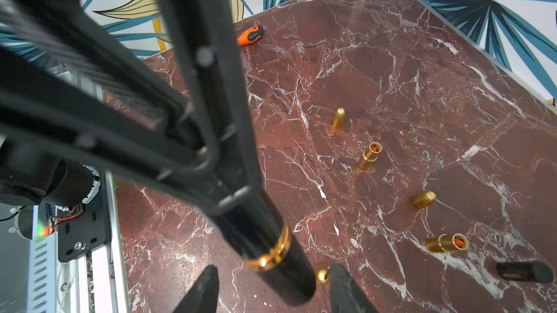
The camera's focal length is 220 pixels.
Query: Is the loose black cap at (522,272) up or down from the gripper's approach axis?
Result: Down.
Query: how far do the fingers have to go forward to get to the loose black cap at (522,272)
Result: 11 centimeters.
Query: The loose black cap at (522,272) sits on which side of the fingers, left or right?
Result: Right.
